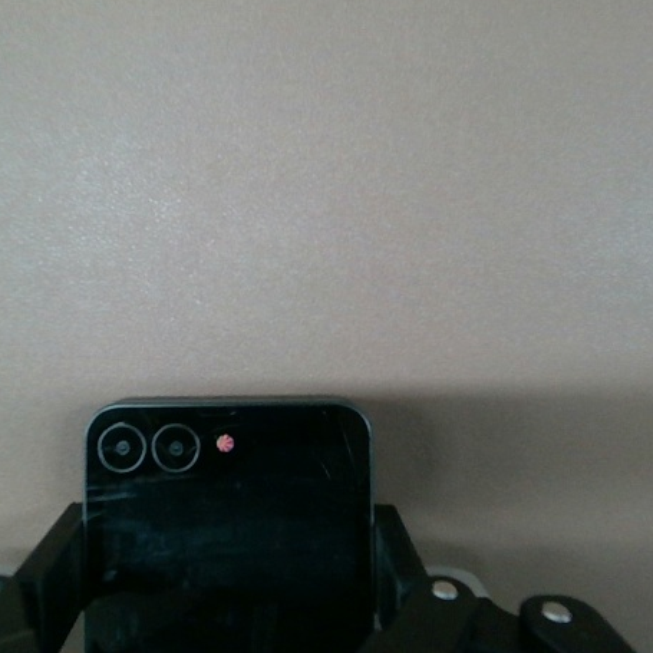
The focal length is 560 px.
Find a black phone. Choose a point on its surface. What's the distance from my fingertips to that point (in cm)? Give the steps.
Where the fingertips would meet: pixel (232, 525), depth ≈ 16.4 cm
Black phone: pixel (228, 508), depth ≈ 13.5 cm
Ahead = object depth - fingertip depth = 13.5 - 16.4 = -2.9 cm
Right of the fingertips ≈ 0.1 cm
Down from the fingertips ≈ -1.5 cm
Distance = √(ahead² + right² + down²) = √((-2.9)² + 0.1² + (-1.5)²) = 3.3 cm
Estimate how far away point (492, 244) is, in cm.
15.2
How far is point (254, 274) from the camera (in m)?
0.152
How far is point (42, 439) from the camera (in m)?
0.152
